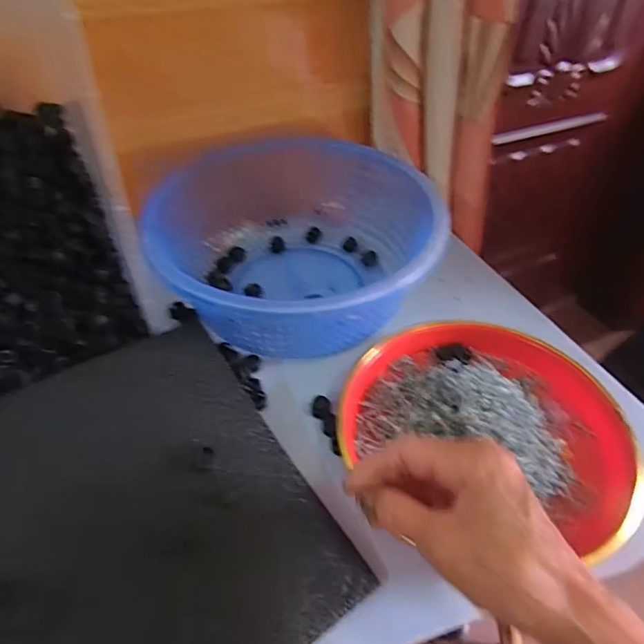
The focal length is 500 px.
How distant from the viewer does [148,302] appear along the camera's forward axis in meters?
0.41

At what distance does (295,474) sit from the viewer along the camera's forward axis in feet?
1.19

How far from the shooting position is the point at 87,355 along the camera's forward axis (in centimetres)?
37.7

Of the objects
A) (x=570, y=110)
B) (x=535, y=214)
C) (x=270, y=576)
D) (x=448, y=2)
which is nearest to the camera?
(x=270, y=576)

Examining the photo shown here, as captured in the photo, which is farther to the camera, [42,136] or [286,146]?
[286,146]

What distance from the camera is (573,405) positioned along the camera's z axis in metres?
0.42

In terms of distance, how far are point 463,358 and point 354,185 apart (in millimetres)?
254

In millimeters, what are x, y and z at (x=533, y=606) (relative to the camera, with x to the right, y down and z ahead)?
(90, 120, 211)

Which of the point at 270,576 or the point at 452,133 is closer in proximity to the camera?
the point at 270,576

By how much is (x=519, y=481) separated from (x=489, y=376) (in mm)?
180

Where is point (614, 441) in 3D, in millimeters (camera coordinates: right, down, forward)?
(225, 92, 384)

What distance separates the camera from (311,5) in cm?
56.1

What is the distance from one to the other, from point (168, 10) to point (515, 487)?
53.4 centimetres

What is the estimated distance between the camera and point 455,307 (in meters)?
0.53

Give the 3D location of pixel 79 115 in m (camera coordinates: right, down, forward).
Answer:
(-0.224, -0.190, 0.460)

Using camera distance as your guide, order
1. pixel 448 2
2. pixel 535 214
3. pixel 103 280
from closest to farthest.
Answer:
pixel 103 280, pixel 448 2, pixel 535 214

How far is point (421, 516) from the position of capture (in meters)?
0.26

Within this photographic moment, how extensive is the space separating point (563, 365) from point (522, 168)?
0.83 metres

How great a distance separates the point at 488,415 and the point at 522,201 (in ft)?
2.98

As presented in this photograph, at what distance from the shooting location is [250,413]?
38.9 cm

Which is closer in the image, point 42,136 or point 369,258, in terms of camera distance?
point 42,136

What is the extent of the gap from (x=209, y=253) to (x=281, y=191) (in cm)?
12.0

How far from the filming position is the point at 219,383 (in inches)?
15.51
